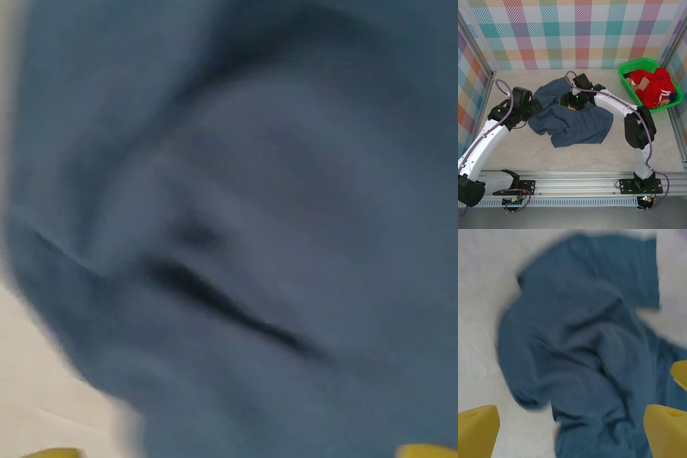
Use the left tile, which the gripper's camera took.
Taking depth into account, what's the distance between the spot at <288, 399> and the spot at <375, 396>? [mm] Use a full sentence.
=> The actual distance between the spot at <288, 399> and the spot at <375, 396> is close to 32mm.
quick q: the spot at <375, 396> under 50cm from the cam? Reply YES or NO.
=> YES
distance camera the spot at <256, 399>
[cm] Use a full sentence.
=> The spot at <256, 399> lies at roughly 23.0cm from the camera.
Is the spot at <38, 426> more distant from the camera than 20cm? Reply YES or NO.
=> YES
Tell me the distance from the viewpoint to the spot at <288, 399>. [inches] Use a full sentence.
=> Looking through the camera, the spot at <288, 399> is about 8.9in away.
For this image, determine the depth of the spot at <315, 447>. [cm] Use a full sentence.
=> The depth of the spot at <315, 447> is 22.5cm.
